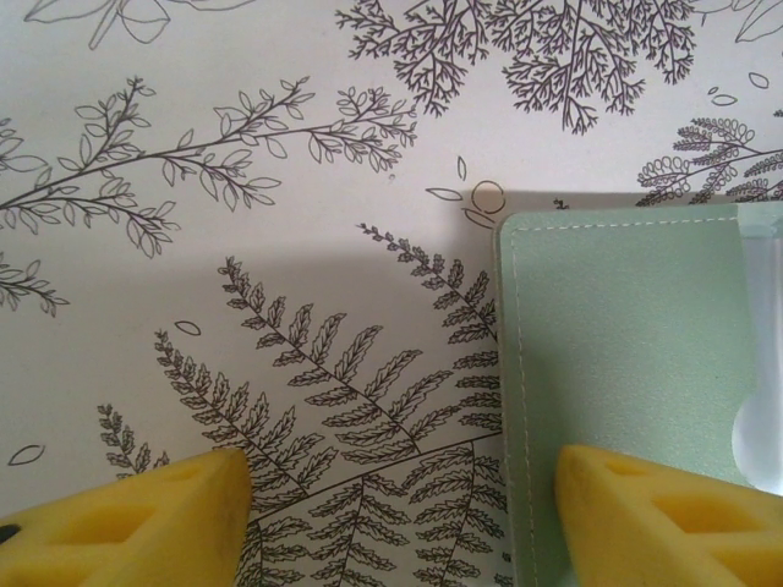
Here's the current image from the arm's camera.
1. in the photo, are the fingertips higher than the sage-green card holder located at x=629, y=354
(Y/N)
N.
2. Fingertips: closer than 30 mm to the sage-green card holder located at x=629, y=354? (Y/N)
N.
